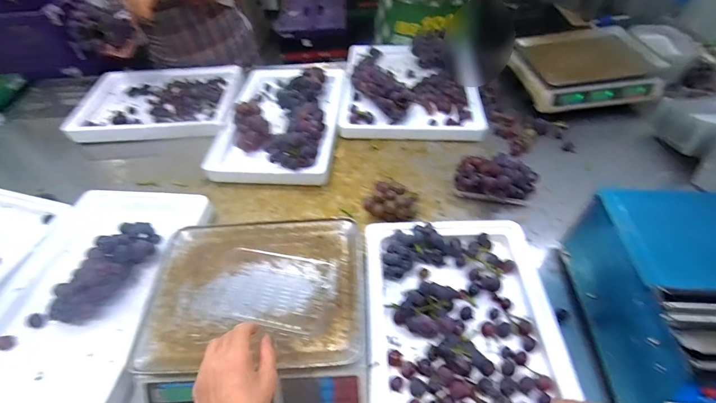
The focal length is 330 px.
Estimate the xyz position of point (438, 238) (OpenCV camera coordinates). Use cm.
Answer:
(15.2, 6.9, 62.3)

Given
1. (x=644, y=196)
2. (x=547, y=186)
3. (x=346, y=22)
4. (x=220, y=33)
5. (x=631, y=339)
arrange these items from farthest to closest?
(x=346, y=22) → (x=220, y=33) → (x=547, y=186) → (x=644, y=196) → (x=631, y=339)

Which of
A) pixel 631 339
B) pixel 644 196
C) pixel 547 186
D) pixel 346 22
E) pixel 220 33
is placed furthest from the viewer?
pixel 346 22

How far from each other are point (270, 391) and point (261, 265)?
0.785 feet

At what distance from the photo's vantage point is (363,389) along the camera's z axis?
0.474m

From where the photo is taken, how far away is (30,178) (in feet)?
3.523

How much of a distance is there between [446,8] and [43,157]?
1.428 metres

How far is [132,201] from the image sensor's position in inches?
29.60

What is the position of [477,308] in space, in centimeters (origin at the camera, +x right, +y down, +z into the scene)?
(21.2, 18.9, 58.4)

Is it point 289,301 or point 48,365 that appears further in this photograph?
point 48,365

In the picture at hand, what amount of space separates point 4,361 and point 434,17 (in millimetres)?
1336

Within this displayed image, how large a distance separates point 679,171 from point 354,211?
751 mm

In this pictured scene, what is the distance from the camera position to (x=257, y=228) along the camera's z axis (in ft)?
1.938

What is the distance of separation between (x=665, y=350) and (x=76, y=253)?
1.028m

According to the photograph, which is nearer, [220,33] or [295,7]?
[220,33]

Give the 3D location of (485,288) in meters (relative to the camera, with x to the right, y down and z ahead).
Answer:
(0.226, 0.154, 0.586)

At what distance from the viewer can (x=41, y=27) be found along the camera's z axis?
1.225 metres

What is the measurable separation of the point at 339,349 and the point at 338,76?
831 mm

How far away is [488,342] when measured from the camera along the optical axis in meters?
0.553

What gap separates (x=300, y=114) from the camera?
792 millimetres

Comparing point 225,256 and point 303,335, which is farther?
point 225,256

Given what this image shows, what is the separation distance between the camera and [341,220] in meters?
0.593

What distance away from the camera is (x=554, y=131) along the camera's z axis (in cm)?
88.4
